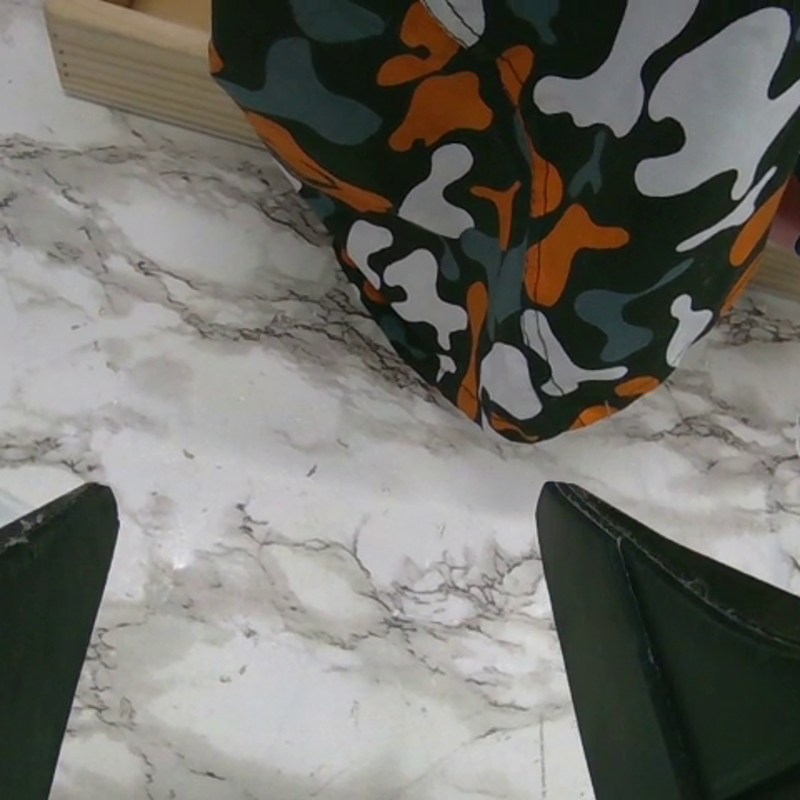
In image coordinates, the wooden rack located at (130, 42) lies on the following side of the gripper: left.
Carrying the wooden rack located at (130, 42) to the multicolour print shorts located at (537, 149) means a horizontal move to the right in the frame.
